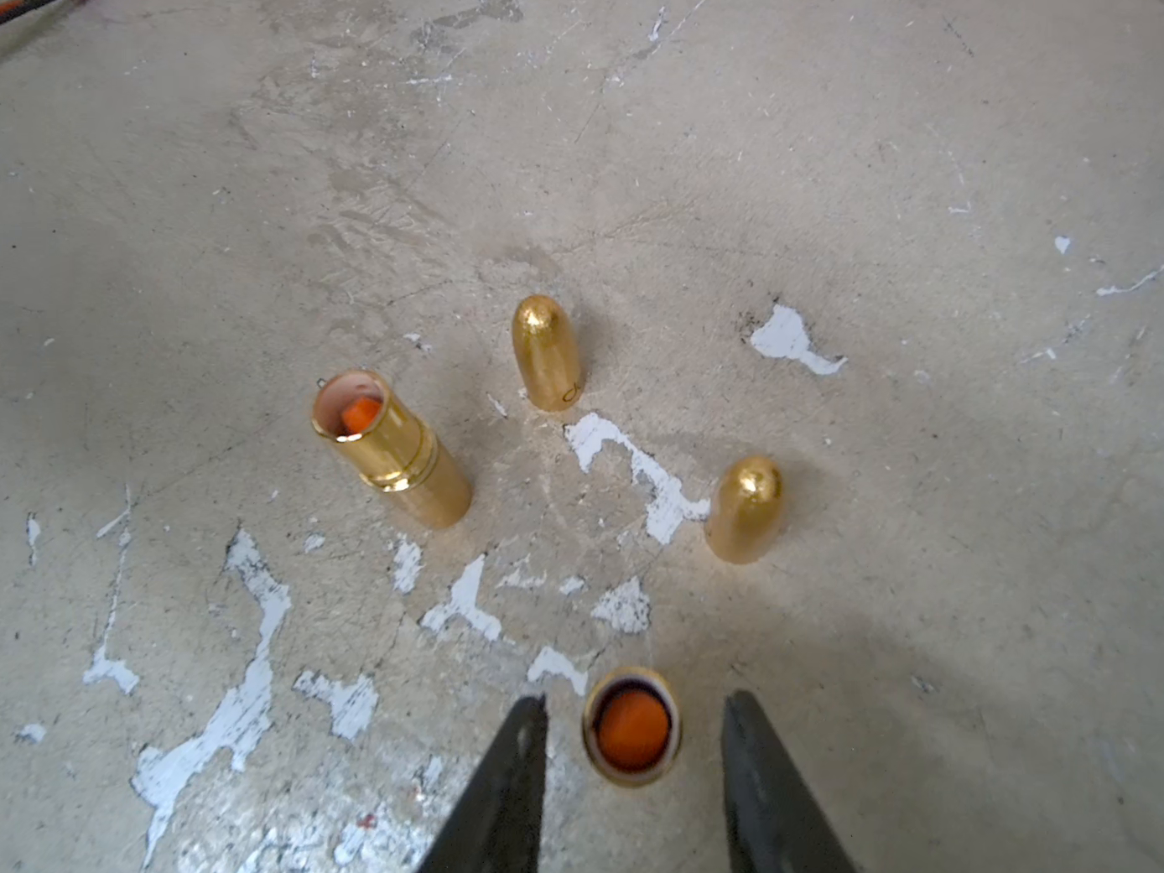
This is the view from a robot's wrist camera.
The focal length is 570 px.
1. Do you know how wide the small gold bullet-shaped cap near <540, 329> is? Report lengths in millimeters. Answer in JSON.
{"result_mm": 18}
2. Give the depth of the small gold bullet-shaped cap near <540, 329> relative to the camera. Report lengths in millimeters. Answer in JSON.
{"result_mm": 154}
